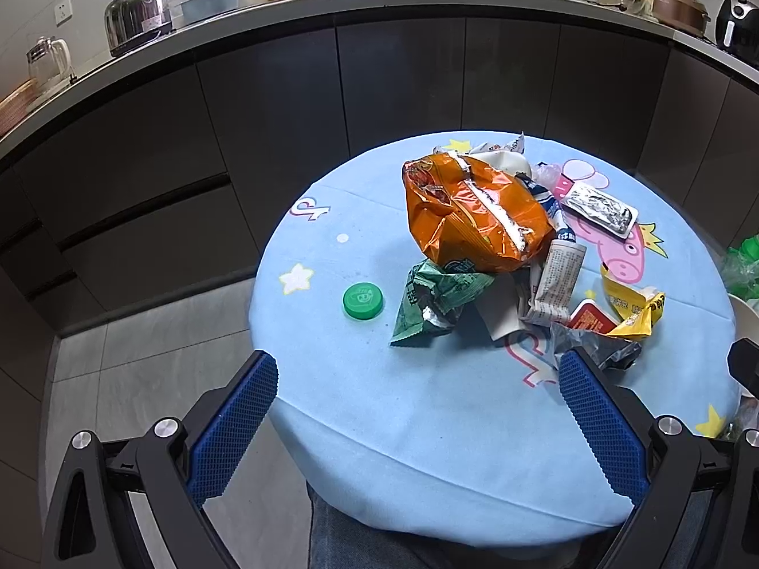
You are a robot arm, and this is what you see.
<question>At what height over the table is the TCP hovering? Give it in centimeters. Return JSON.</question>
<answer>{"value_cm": 14}</answer>
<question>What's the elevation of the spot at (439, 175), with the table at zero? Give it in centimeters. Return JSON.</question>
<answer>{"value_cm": 8}</answer>
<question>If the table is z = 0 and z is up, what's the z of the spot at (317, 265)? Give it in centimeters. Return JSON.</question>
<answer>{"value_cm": 0}</answer>
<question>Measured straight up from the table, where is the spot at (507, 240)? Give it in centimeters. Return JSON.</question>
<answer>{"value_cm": 7}</answer>
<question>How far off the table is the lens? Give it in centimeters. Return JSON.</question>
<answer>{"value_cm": 26}</answer>
